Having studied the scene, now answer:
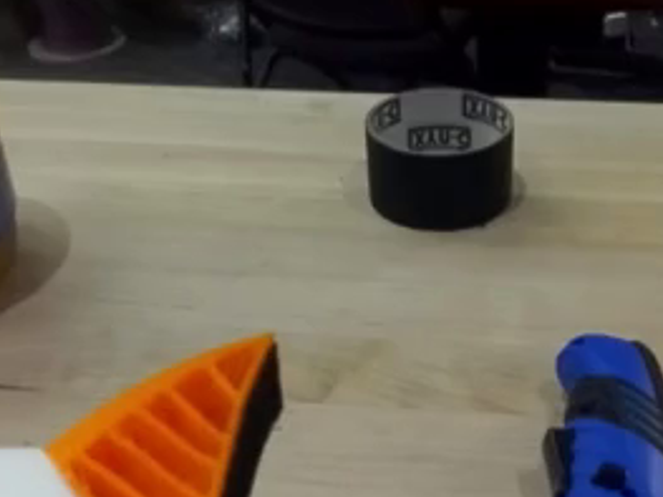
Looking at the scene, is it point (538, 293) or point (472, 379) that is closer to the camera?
point (472, 379)

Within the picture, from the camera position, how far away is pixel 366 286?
0.482 meters

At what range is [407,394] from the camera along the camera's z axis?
16.25 inches

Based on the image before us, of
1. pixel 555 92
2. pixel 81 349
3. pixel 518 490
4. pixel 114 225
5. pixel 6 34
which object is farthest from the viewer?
pixel 6 34

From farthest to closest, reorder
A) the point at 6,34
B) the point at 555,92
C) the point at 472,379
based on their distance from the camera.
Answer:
the point at 6,34 > the point at 555,92 > the point at 472,379

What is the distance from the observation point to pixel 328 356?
1.440 feet

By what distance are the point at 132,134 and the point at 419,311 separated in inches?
10.63

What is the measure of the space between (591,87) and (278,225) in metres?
2.359

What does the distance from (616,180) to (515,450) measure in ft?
0.774

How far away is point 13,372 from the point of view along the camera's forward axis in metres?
0.447

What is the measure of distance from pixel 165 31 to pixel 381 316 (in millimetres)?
2991

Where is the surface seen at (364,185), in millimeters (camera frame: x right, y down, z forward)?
(21, -38, 564)

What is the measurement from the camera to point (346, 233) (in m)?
0.524

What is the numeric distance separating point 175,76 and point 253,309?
2.637 meters

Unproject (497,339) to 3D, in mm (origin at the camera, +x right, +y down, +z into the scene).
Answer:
(80, 44, 439)

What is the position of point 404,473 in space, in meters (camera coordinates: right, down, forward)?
(0.030, 0.092, 0.375)

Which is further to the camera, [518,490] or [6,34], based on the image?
[6,34]

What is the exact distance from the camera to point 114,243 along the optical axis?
0.530 m

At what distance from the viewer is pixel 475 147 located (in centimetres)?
49.2

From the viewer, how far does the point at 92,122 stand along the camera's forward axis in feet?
2.153

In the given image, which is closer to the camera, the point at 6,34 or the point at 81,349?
the point at 81,349

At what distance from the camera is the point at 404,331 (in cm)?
44.9

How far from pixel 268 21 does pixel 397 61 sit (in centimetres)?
27.7
